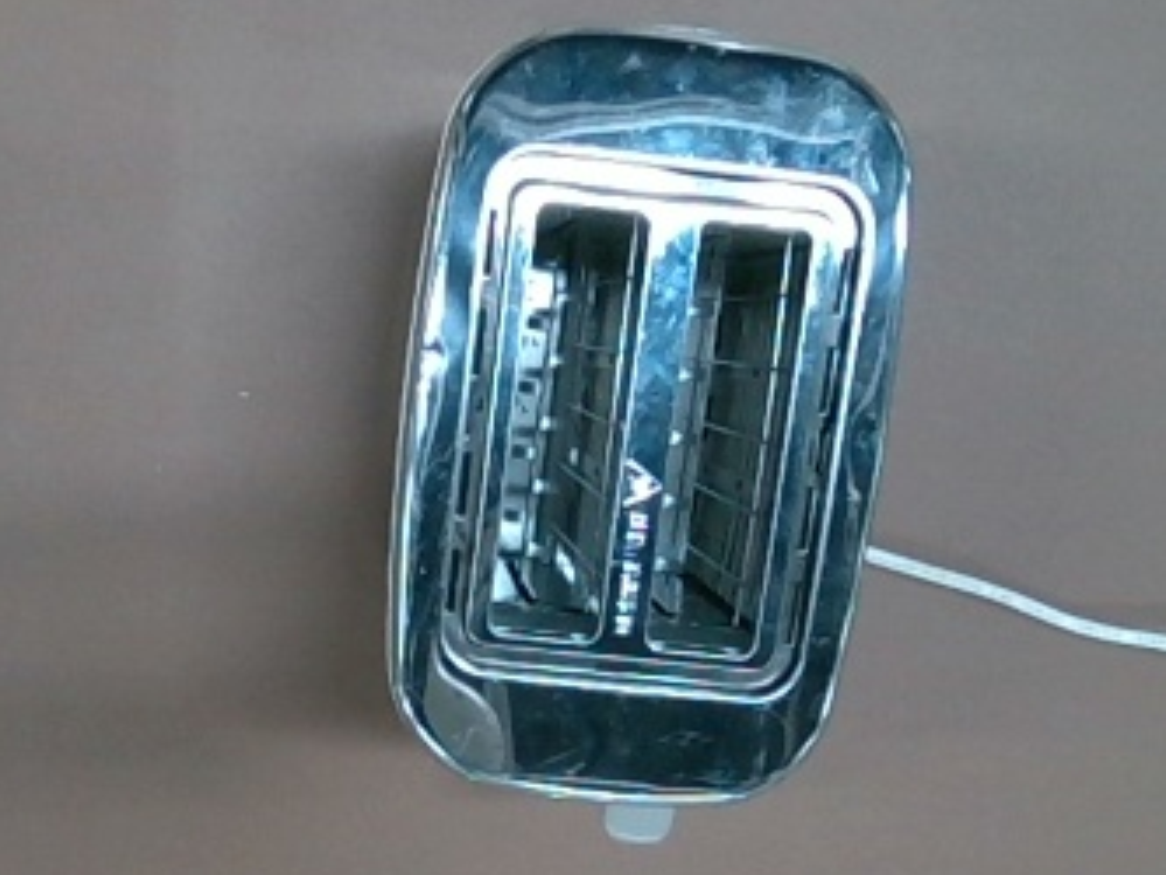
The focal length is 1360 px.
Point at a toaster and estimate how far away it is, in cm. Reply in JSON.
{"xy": [660, 313], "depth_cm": 42.6}
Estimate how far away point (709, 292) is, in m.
0.502
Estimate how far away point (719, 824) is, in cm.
64.6
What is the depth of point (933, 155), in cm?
59.9
